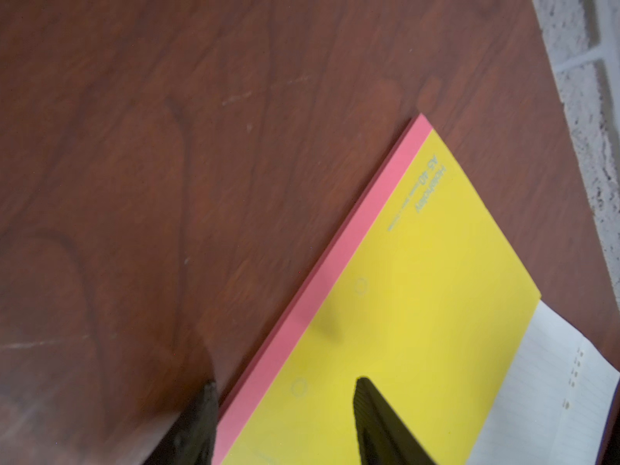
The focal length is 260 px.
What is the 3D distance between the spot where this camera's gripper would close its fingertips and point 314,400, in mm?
24

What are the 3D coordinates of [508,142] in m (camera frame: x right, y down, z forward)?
(0.129, -0.055, 0.182)

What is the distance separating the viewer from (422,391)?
0.149 metres

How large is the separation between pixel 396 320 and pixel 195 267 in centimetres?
10.0

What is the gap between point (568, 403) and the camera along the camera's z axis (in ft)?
0.902

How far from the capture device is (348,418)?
12.1 cm

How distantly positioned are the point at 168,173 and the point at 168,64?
0.031 m

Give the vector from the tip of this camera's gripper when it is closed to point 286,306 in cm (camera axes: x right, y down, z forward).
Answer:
(-0.3, -2.4, 1.1)

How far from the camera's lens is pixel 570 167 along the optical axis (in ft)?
0.781

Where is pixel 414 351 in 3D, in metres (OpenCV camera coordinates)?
(0.055, 0.060, 0.143)

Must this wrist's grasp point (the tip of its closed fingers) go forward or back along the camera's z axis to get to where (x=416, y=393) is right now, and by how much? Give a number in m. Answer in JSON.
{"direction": "forward", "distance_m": 0.052}

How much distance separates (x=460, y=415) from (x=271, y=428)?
0.136 m

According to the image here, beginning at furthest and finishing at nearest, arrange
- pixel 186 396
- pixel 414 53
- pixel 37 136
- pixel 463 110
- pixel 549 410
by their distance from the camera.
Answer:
pixel 549 410
pixel 463 110
pixel 414 53
pixel 186 396
pixel 37 136

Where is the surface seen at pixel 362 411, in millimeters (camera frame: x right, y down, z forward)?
(17, 55, 85)

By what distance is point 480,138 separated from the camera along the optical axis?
16.6 centimetres

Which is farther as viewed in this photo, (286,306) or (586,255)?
(586,255)

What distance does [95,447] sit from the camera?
74 mm

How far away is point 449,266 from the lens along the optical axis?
153 mm

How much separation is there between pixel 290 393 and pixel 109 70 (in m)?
0.120

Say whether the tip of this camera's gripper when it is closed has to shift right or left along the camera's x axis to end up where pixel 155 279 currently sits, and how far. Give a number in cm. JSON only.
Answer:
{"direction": "left", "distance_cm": 4.3}

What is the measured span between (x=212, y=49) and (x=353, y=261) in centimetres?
9.2

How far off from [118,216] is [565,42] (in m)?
0.303

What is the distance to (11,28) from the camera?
0.197ft

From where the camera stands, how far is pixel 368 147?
122 mm

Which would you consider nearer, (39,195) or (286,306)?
(39,195)

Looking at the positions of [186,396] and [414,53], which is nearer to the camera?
[186,396]

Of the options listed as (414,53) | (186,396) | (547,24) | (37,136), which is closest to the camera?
(37,136)
